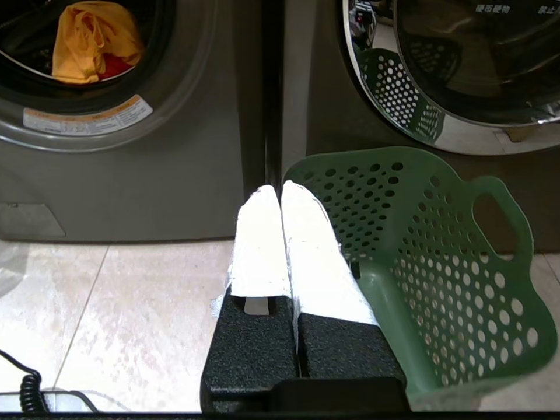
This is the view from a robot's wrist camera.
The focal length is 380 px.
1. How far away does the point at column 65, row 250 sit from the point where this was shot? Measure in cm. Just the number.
91.1
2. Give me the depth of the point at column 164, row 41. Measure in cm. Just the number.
56.7
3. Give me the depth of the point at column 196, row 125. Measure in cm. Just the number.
67.7
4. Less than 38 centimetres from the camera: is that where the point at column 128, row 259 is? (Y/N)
N.
